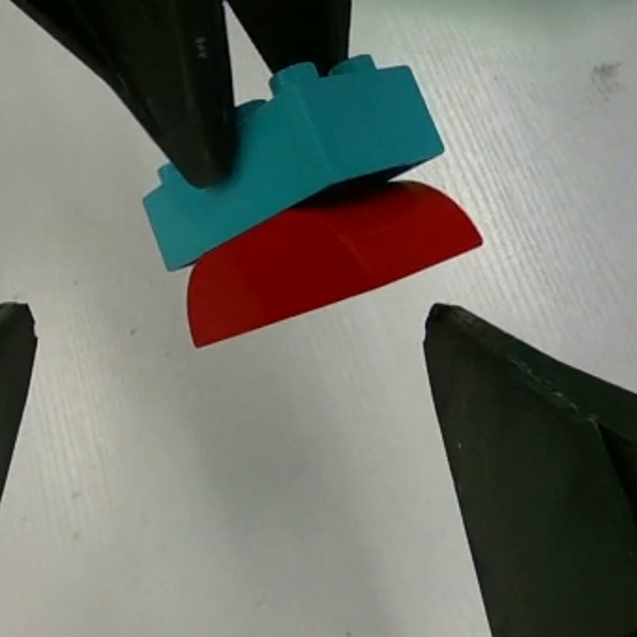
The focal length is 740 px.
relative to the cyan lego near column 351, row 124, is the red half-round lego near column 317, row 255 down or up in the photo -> down
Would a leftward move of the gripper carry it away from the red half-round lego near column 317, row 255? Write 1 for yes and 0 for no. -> 1
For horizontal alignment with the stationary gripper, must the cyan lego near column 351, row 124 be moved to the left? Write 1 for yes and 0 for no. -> 1
